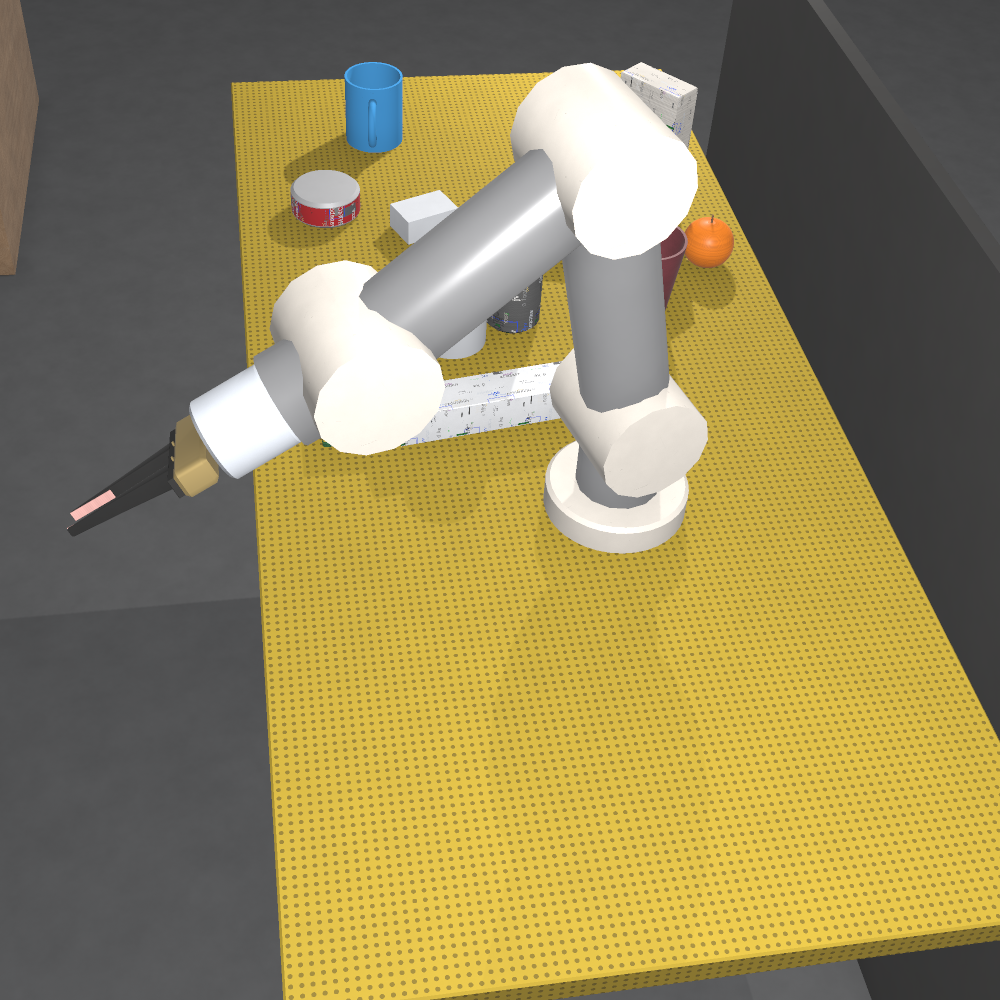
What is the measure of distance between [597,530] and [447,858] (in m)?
0.36

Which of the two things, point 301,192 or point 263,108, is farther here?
point 263,108

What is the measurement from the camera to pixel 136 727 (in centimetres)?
204.6

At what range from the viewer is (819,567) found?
136.0cm

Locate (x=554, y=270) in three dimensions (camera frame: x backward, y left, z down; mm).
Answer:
(-1692, -65, -275)

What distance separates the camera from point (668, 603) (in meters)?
1.32

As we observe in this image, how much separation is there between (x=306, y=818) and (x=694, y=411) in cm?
49.0

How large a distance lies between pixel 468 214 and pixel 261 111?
0.94 meters

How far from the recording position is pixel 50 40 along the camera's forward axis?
11.544 ft

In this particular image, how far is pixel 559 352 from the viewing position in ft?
5.18

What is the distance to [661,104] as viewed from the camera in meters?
1.69

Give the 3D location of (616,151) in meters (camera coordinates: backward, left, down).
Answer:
(-1.035, -0.085, -0.256)

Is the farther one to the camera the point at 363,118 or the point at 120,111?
the point at 120,111

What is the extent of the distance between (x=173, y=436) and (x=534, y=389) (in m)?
0.43

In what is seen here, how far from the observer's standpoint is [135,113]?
3286 millimetres

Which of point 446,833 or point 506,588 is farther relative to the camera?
point 506,588

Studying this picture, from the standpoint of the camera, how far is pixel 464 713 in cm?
121.4

